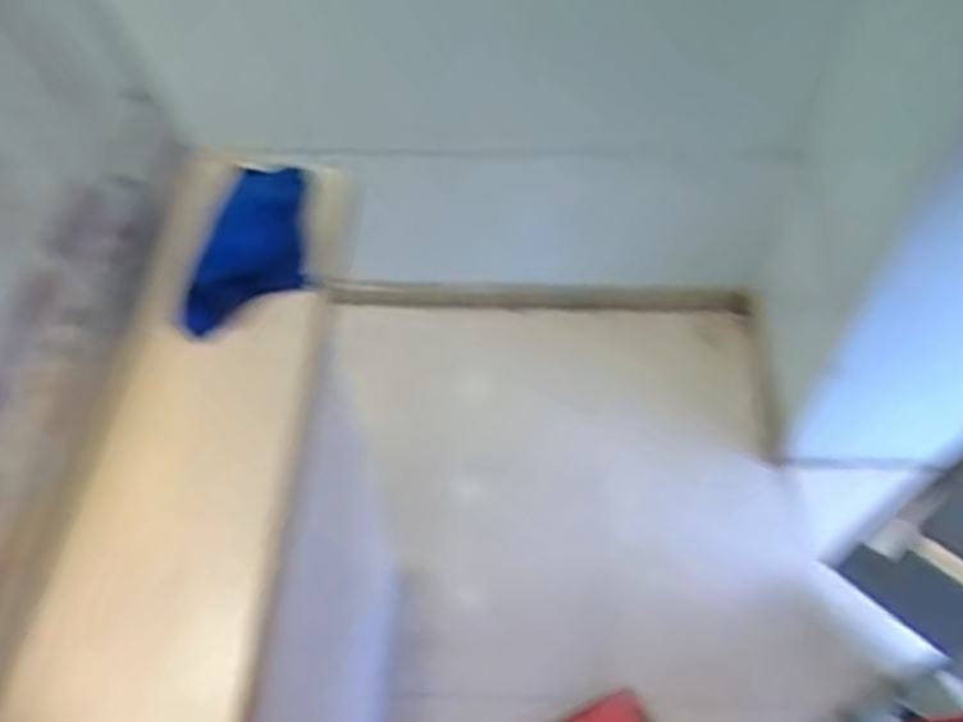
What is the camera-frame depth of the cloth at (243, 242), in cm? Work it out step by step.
Edge pixels: (301, 170), (191, 335)
Actual size across the view ≈ 13.9 cm
Size in the image = √((301 - 191)² + (335 - 170)²) = 198 px
Focal length ≈ 870 px
Depth = focal length × actual size / size in the image = 870 × 13.9 / 198 = 61.1 cm
